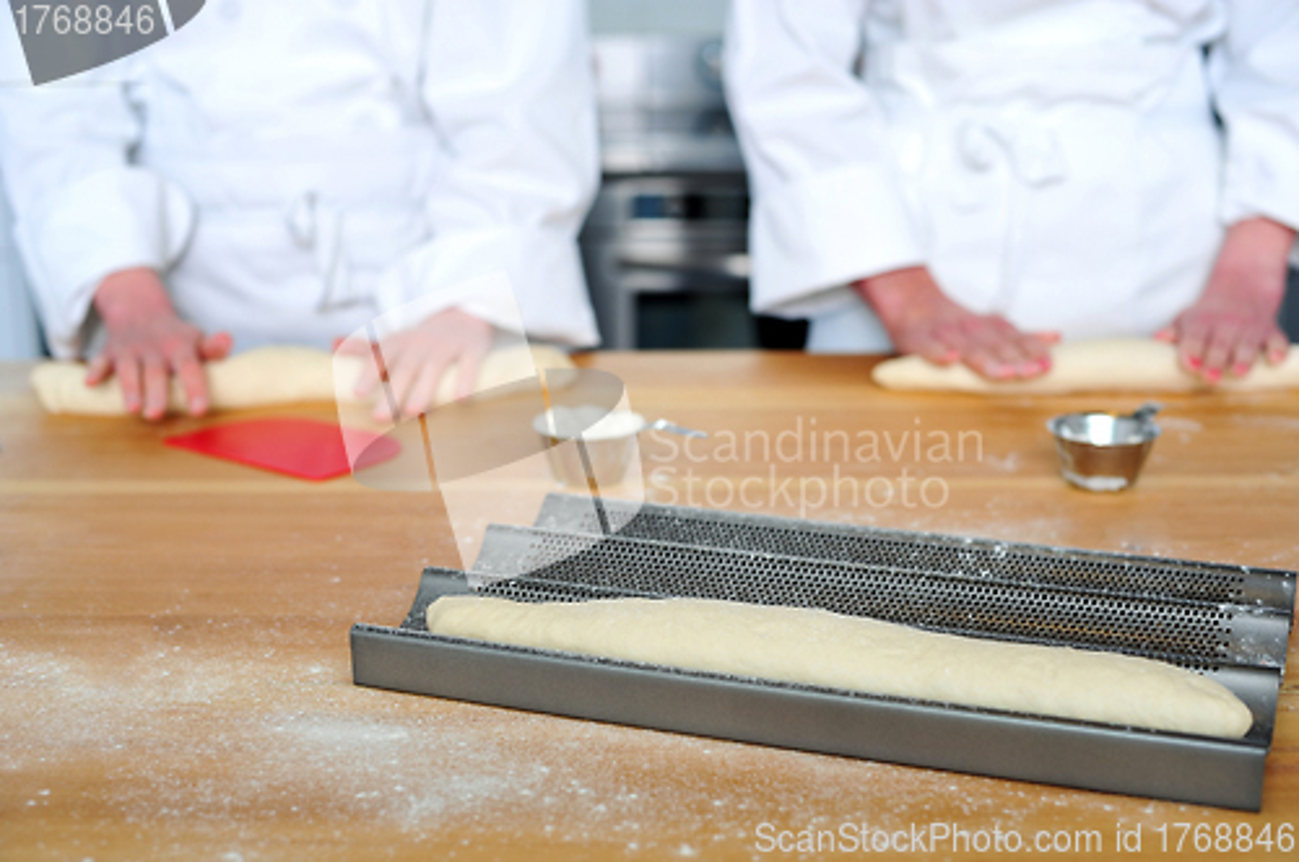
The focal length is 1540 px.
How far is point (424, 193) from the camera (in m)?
1.344
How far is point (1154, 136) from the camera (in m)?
1.327
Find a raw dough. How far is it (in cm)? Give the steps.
Location: (858, 660)
Opposite edges: (429, 606), (1248, 715)
Apparent span = sqrt((1248 - 429)^2 + (715 - 606)^2) = 826 px
Physical span ≈ 40.5 cm
Depth = focal length * physical span / apparent span = 1540 * 40.5 / 826 = 75.5 cm
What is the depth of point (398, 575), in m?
0.908
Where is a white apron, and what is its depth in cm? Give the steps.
Location: (1048, 185)
Opposite edges: (902, 175), (1214, 196)
Apparent span = sqrt((1214 - 902)^2 + (196 - 175)^2) = 313 px
Physical span ≈ 27.3 cm
Depth = focal length * physical span / apparent span = 1540 * 27.3 / 313 = 134.3 cm
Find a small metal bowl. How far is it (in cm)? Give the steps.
Location: (1102, 447)
Opposite edges: (1056, 447), (1149, 447)
Apparent span = 1149 - 1056 = 93 px
Physical span ≈ 6.1 cm
Depth = focal length * physical span / apparent span = 1540 * 6.1 / 93 = 101.0 cm
